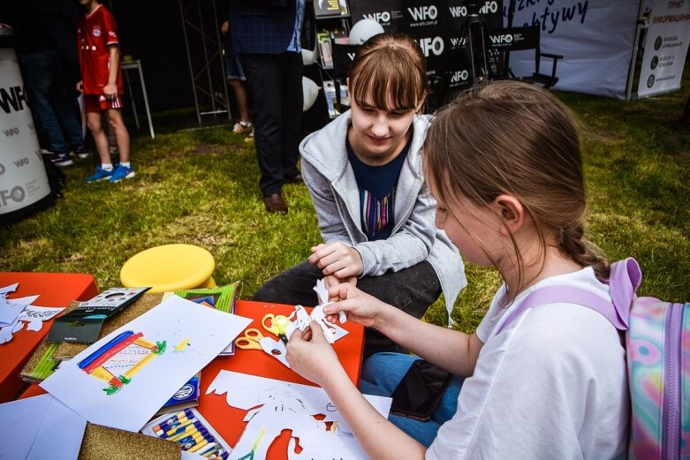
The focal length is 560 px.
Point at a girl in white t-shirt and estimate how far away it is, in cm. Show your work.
Position in the image: (531, 251)
Edges: (475, 457), (523, 84)
Span in pixels = √((523 - 475)² + (457 - 84)²) = 376 px
Real span ≈ 50.1 cm
Distance from the camera = focal length · real span / span in pixels = 560 · 50.1 / 376 = 74.6 cm
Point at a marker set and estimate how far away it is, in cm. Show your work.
Position in the image: (189, 433)
Edges: (153, 419), (231, 449)
Span in pixels = √((231 - 153)² + (449 - 419)²) = 84 px
Real span ≈ 11.9 cm
Distance from the camera = focal length · real span / span in pixels = 560 · 11.9 / 84 = 79.3 cm
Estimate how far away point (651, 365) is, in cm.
61.6
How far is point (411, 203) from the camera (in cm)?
135.9
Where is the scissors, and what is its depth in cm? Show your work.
Position in the image: (262, 344)
Edges: (240, 335), (289, 365)
Span in pixels = √((289 - 240)² + (365 - 335)²) = 57 px
Real span ≈ 9.8 cm
Distance from the camera = focal length · real span / span in pixels = 560 · 9.8 / 57 = 96.3 cm
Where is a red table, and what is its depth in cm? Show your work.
Position in the image: (262, 369)
Edges: (21, 395), (363, 343)
Span in pixels = √((363 - 21)² + (395 - 343)²) = 346 px
Real span ≈ 56.8 cm
Distance from the camera = focal length · real span / span in pixels = 560 · 56.8 / 346 = 91.9 cm
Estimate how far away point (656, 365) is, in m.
0.61
